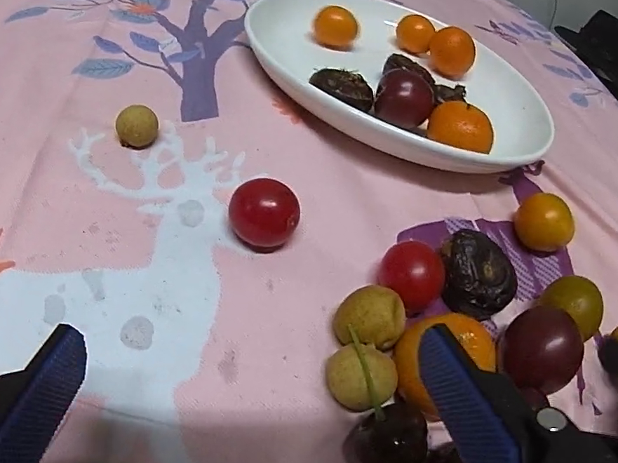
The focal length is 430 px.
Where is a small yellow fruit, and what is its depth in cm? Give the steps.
Position in the image: (137, 125)
Endpoints: (136, 104), (136, 148)
Span in the image = 148 - 104 = 44 px
True span: about 2.4 cm
Depth = focal length * true span / span in the image = 430 * 2.4 / 44 = 23.5 cm
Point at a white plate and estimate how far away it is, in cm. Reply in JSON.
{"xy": [278, 24], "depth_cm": 33.1}
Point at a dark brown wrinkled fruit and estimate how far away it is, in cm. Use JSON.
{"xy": [348, 88], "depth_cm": 25.2}
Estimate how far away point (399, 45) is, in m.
0.372
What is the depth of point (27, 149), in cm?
21.3
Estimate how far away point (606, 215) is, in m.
0.245
